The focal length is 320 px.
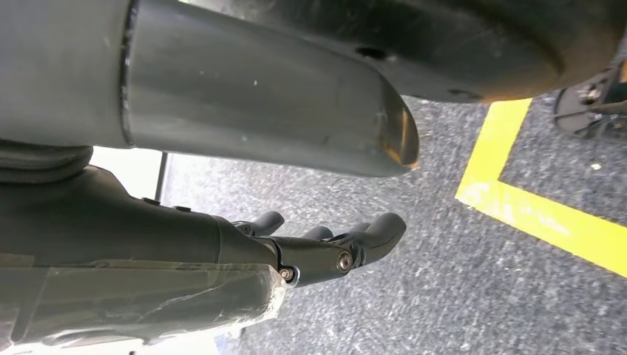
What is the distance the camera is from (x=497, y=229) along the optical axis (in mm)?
509

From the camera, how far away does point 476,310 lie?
53.1cm

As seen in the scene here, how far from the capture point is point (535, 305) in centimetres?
47.1

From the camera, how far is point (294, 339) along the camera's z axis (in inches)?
33.18

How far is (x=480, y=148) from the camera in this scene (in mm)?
526

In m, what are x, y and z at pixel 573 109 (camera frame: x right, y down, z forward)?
(0.351, -0.098, 0.424)

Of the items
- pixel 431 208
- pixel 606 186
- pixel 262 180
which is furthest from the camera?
pixel 262 180

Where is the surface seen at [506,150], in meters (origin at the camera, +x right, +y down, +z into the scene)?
(0.306, -0.049, 0.500)

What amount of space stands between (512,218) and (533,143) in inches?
4.68

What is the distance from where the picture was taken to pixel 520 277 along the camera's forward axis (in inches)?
19.11

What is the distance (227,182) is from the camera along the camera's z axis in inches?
42.28

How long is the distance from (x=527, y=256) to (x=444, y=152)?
210 mm

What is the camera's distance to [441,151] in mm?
575

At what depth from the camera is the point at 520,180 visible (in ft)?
1.60

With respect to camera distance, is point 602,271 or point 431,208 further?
point 431,208

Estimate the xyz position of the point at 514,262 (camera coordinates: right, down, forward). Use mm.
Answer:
(315, 127, 492)

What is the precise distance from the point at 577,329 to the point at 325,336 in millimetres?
502

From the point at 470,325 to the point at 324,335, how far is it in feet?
1.18

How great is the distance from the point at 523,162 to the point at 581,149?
7.1cm

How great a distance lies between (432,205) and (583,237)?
0.22 m

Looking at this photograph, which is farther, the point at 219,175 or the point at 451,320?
the point at 219,175

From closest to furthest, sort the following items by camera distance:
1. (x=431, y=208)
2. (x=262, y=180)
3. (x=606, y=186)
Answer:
(x=606, y=186), (x=431, y=208), (x=262, y=180)

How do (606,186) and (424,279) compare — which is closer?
(606,186)
